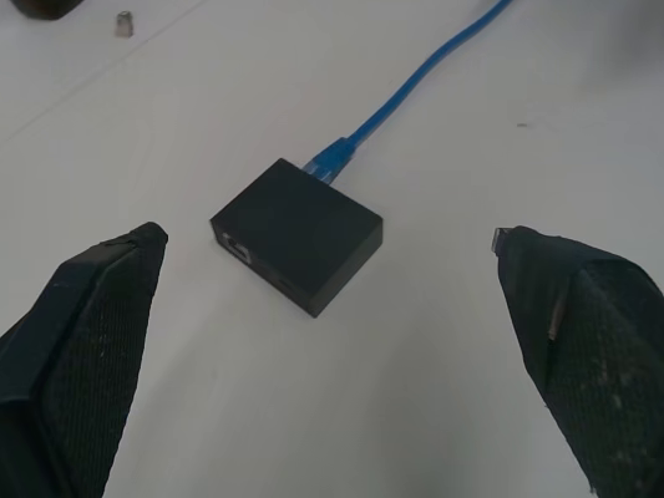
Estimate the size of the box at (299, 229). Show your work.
Actual size ≈ 5.7 cm
Edge pixels: (246, 189), (355, 273)
Size in the image = √((355 − 246)² + (273 − 189)²) = 138 px
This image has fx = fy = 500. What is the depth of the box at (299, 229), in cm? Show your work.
Distance = focal length × actual size / size in the image = 500 × 5.7 / 138 = 20.7 cm
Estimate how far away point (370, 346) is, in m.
0.18
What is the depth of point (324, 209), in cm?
19.9
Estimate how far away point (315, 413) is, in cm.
16.7
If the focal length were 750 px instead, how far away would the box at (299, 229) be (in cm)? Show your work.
Distance = focal length × actual size / size in the image = 750 × 5.7 / 138 = 31.0 cm
